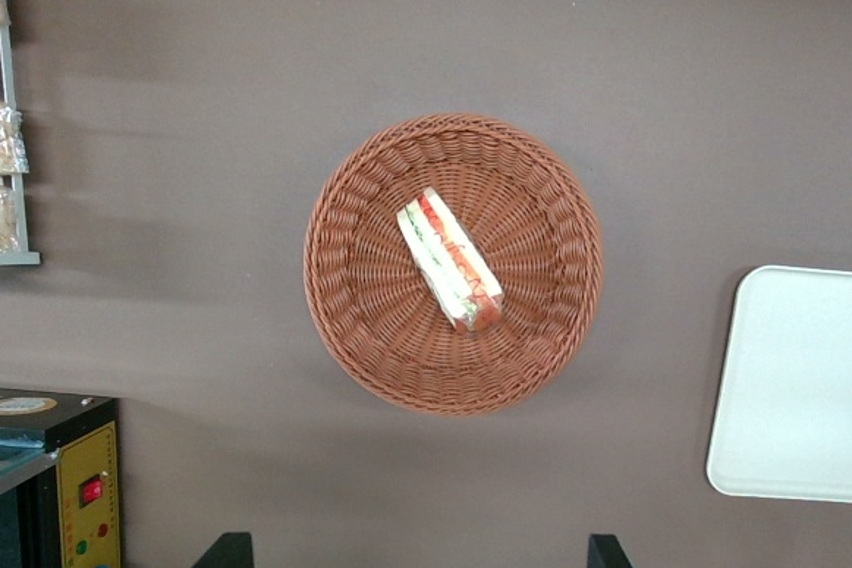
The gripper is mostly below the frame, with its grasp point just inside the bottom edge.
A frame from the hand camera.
**alignment move for the sandwich? Answer in cm. Count right and down as positive.**
[0.1, -7.9]

**Given the gripper's current pointing direction, how far ahead of the fingertips is the sandwich? Answer in cm.**
37.1

